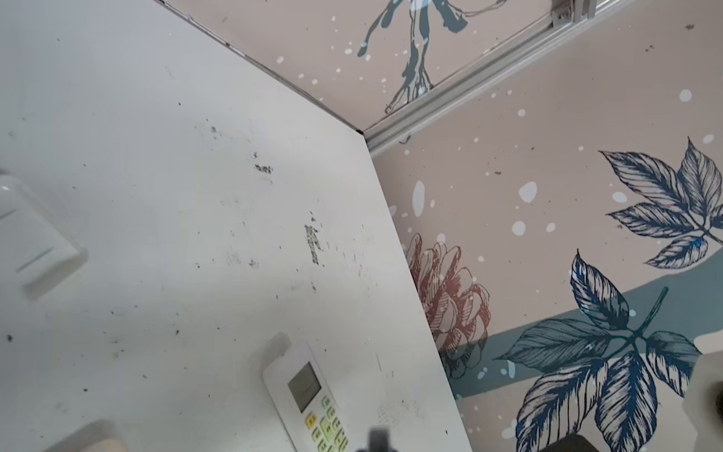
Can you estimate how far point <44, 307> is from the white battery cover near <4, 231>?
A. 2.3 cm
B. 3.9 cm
B
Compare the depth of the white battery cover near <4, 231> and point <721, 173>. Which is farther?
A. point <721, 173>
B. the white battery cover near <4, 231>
A
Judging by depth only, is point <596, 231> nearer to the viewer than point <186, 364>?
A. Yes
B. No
B
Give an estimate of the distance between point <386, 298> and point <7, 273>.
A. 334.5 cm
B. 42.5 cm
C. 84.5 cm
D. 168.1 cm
B
